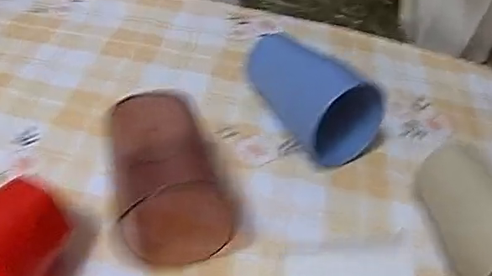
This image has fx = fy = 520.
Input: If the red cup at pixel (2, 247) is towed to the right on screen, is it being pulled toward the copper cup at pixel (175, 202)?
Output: yes
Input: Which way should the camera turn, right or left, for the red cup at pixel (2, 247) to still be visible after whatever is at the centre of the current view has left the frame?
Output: left
